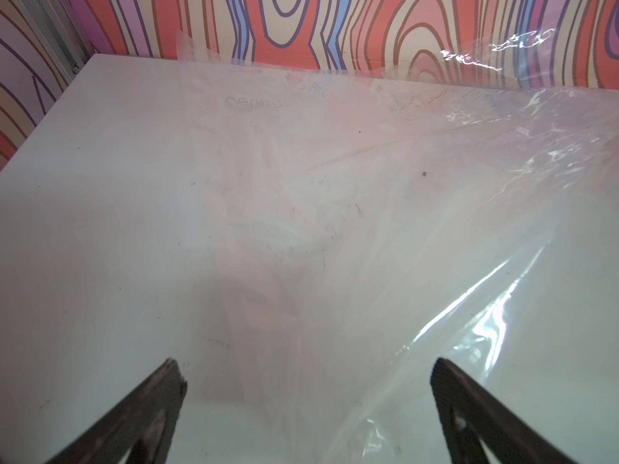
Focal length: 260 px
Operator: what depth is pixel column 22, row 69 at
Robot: I'd say 26.2cm.
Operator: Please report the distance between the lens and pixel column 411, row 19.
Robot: Around 33.4cm.
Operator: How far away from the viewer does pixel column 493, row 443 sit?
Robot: About 6.8cm.
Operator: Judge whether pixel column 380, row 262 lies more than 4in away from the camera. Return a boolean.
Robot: True
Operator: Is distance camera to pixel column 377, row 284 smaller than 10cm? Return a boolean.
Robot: False
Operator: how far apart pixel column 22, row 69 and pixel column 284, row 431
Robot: Roughly 40.6cm in a straight line.
